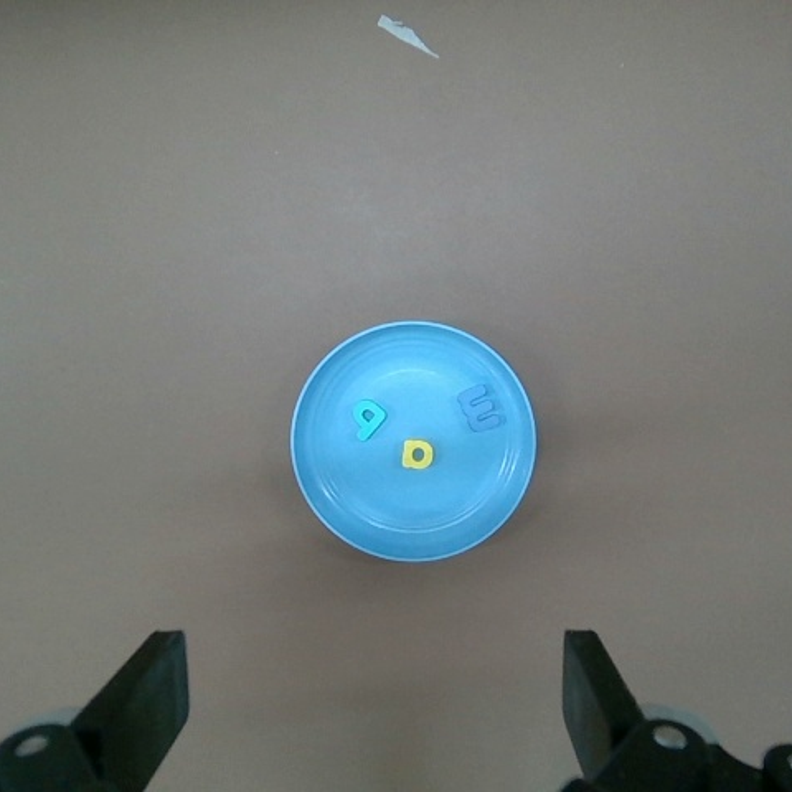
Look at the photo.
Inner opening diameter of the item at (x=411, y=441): 18.6cm
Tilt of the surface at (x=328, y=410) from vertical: 70°
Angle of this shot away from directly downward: 7°
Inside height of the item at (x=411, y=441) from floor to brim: 2.0cm
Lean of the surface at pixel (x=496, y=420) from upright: 77°
